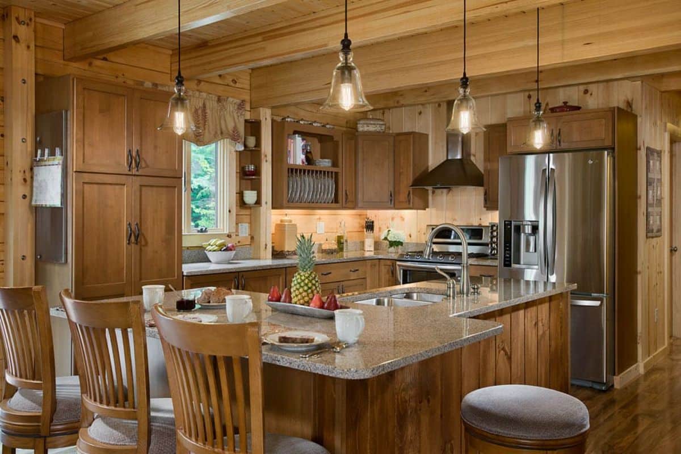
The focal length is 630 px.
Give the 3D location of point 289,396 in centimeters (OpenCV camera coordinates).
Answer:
(-18, 60, 220)

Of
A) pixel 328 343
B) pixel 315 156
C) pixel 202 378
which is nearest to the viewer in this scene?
pixel 202 378

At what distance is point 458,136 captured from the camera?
6.55 meters

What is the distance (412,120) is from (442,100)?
802mm

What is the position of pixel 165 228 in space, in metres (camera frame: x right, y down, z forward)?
(-1.25, 0.01, 4.48)

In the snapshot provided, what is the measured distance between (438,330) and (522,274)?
320 centimetres

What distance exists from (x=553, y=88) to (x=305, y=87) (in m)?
2.30

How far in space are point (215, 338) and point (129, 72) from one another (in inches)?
152

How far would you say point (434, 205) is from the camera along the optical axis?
6.92m

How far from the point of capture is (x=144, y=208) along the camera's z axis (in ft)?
14.3

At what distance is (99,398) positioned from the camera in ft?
7.07

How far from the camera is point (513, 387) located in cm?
248

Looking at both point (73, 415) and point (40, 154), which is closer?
point (73, 415)

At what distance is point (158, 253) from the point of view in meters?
4.44

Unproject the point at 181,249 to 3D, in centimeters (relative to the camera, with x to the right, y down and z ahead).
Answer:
(-117, 17, 460)

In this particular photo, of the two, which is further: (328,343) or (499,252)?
(499,252)

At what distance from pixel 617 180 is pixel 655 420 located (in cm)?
181

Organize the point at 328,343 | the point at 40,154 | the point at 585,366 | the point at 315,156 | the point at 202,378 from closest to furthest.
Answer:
the point at 202,378
the point at 328,343
the point at 40,154
the point at 585,366
the point at 315,156

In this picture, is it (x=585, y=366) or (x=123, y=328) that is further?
(x=585, y=366)

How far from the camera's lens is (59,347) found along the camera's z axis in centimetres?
413

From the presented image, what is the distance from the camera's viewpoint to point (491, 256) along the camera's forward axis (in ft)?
20.6

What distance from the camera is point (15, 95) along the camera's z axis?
13.5 ft

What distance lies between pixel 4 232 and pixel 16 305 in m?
2.06
